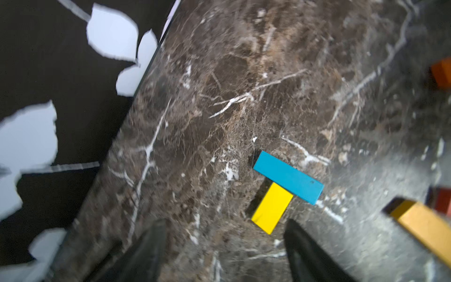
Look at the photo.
### After a 6.1 cm push forward along its pointing axis, is the end effector still shy of the yellow block located at [271, 208]? Reply YES or NO.
YES.

### Teleop check — nudging the hand 5 cm forward, would it still be short of the blue bar located at [288, 177]? Reply YES or NO.
YES.

### Where does the yellow block located at [271, 208] sit laterally compared with the fingertips in centimetres? Tell me briefly.
7.0 cm to the right.

